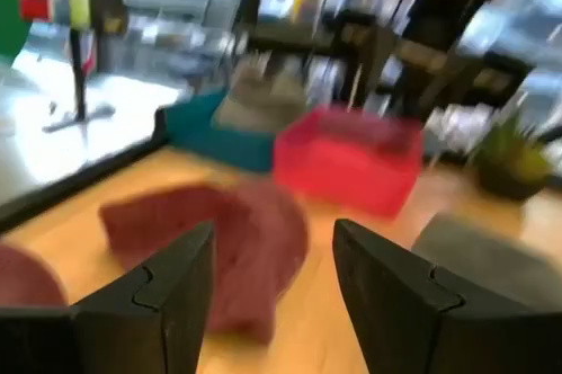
### From the wrist camera, does the teal bin at column 238, row 148 show up left or right of the gripper?
left

